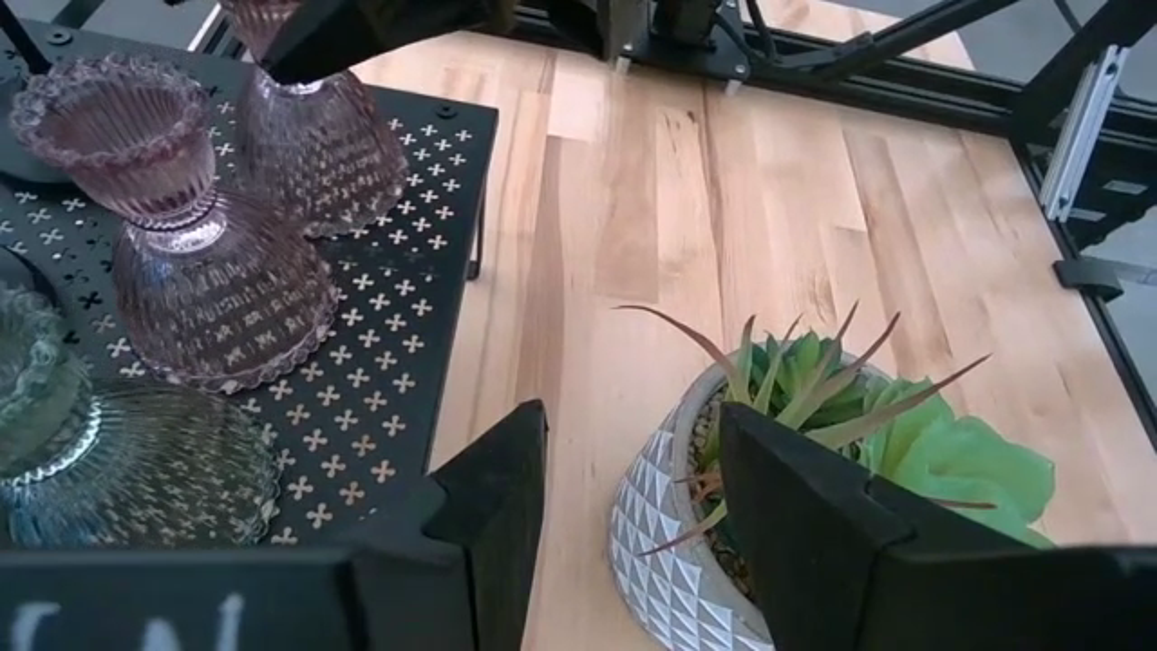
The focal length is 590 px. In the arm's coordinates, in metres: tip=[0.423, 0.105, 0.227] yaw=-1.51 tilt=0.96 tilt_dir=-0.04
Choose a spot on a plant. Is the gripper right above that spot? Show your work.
Plant: pixel (850, 434)
Going straight down, the gripper lands at: (540, 623)
Error right in the image ≈ 0.091 m
Error up in the image ≈ 0.038 m
Image right, in the arm's axes = (cos(yaw), sin(yaw)) = (cos(-1.51), sin(-1.51)) = (0.061, -0.998)
Image up, in the arm's axes = (-sin(yaw), cos(yaw)) = (0.998, 0.061)
Move = error right × image right + error up × image up = 0.091 × (0.061, -0.998) + 0.038 × (0.998, 0.061) = (0.043, -0.088) m
Target = tip + move = (0.423, 0.105) + (0.043, -0.088) = (0.466, 0.017) m
Length of the move = √(0.043² + (-0.088)²) = 0.098 m
Lined up (within 0.02 m)? 0.098 ≥ 0.02, so no
